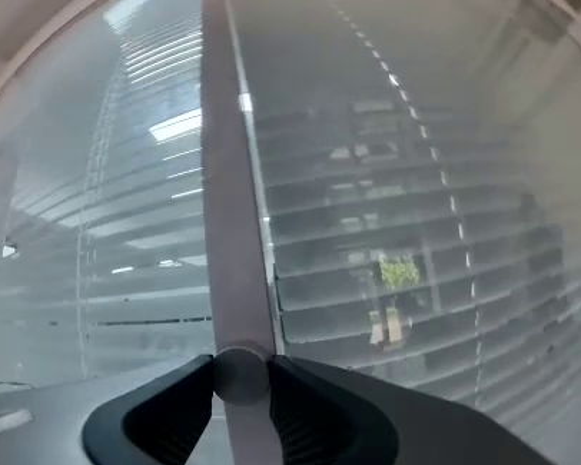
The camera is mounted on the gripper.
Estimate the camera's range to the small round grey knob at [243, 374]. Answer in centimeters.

9 centimeters

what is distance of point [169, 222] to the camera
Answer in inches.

6 inches

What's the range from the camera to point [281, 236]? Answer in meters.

0.14 meters

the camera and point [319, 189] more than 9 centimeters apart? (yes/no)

Yes

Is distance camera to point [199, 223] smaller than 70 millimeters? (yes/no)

No

